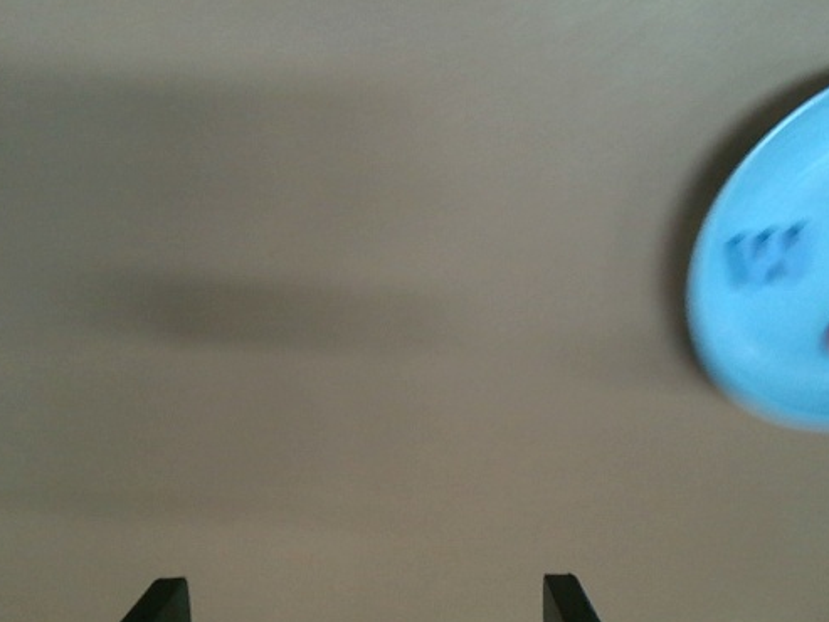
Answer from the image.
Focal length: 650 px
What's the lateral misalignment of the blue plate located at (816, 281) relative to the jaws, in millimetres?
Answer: 238 mm right
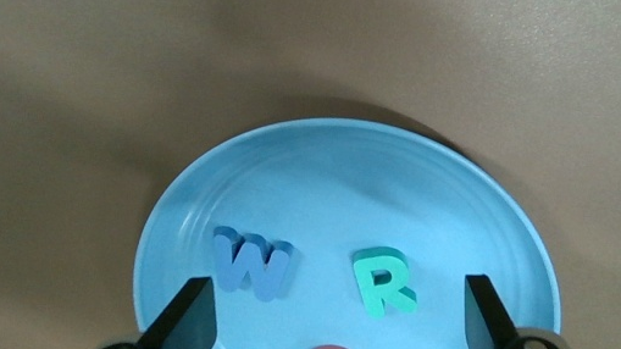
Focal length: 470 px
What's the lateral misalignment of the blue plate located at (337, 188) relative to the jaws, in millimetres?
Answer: 4 mm left
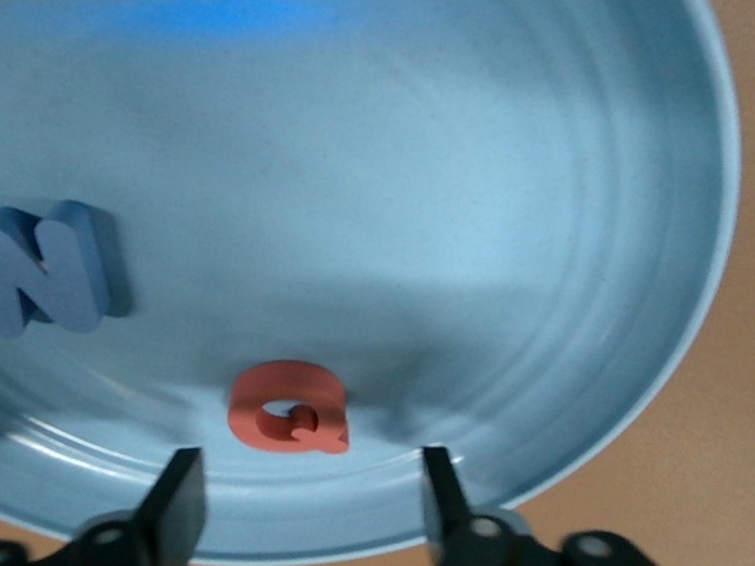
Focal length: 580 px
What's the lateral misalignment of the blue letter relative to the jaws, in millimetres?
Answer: 64 mm left
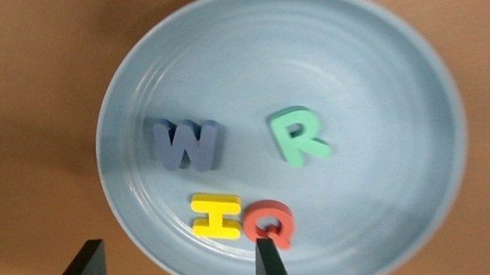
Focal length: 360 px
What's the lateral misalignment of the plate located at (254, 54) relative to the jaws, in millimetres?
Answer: 39 mm right
